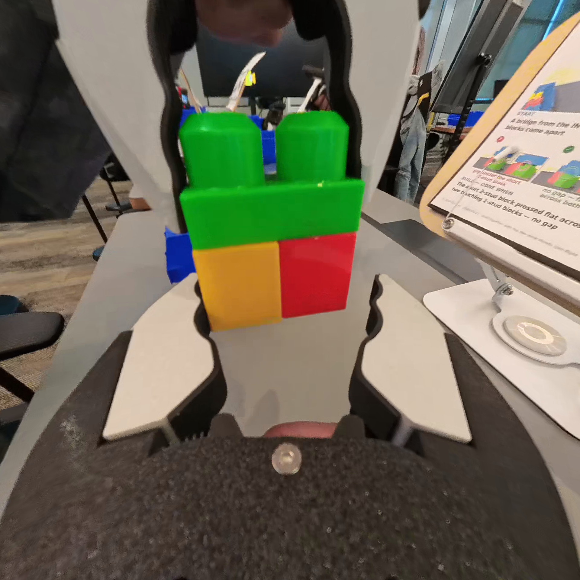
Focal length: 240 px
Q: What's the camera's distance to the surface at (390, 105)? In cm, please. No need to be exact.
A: The depth is 8 centimeters.
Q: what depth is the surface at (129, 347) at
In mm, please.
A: Around 79 millimeters.
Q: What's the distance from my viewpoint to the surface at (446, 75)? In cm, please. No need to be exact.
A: It's roughly 81 centimeters from the lens.
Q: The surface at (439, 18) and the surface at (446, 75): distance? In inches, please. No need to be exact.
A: ~200 inches
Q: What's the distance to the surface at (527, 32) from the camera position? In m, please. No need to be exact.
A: 4.22 meters from the camera.
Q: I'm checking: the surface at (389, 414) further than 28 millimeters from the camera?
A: Yes
